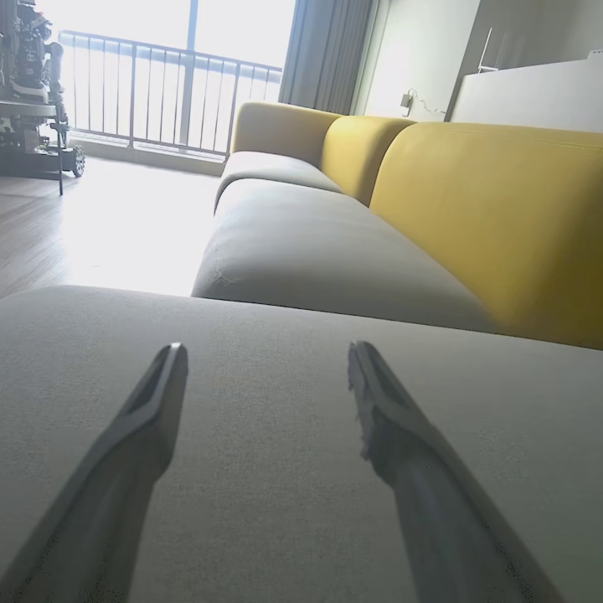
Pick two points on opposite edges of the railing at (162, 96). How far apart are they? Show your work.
Real span ~ 79.7 cm
Opposite edges: (155, 143), (171, 48)
Span in pixels = sqrt((171 - 155)**2 + (143 - 48)**2) = 96 px
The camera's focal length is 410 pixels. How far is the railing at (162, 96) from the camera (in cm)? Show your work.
Depth = focal length * real span / span in pixels = 410 * 79.7 / 96 = 340.4 cm
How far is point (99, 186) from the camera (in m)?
2.646
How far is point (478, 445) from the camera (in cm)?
33.6
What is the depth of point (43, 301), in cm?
47.4
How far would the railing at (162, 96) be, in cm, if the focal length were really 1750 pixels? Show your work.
Depth = focal length * real span / span in pixels = 1750 * 79.7 / 96 = 1452.9 cm
